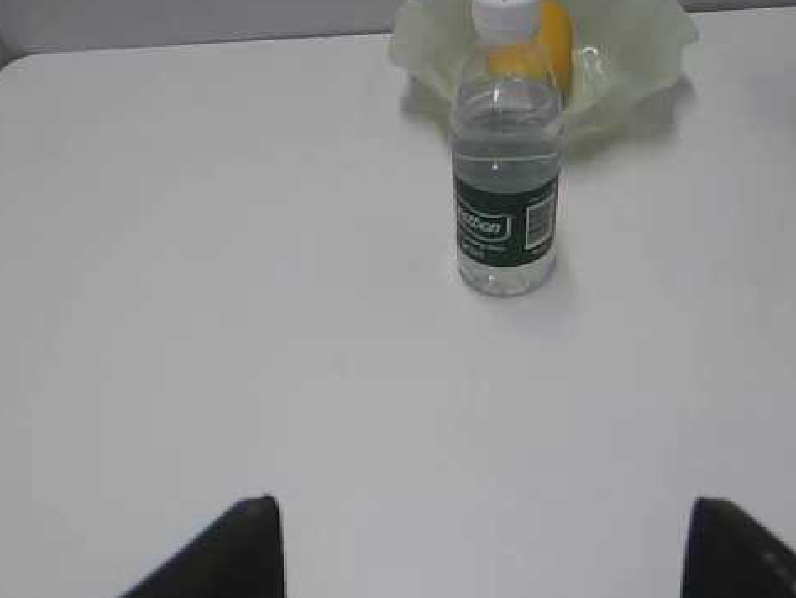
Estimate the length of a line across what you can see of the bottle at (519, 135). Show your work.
Physical size ≈ 5.4 cm
Edges: (452, 135), (560, 135)
Size in the image = 560 − 452 = 108 px
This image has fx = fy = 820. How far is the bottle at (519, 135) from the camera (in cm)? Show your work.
Distance = focal length × physical size / size in the image = 820 × 5.4 / 108 = 41.0 cm
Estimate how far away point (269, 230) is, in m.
0.528
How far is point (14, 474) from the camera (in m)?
0.406
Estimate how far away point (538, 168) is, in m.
0.423
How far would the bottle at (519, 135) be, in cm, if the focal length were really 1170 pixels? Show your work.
Distance = focal length × physical size / size in the image = 1170 × 5.4 / 108 = 58.5 cm
